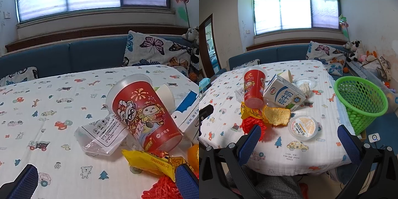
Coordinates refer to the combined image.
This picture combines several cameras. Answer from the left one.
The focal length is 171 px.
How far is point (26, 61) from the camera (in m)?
1.355
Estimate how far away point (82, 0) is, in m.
1.769
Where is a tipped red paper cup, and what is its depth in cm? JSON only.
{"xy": [143, 118], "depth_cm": 23.0}
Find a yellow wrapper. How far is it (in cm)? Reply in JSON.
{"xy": [150, 161], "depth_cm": 20.6}
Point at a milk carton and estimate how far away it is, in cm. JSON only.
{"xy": [198, 121], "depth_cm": 23.3}
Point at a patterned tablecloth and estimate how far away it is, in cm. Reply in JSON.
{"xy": [50, 140], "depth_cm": 36.1}
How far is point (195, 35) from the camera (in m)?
1.296
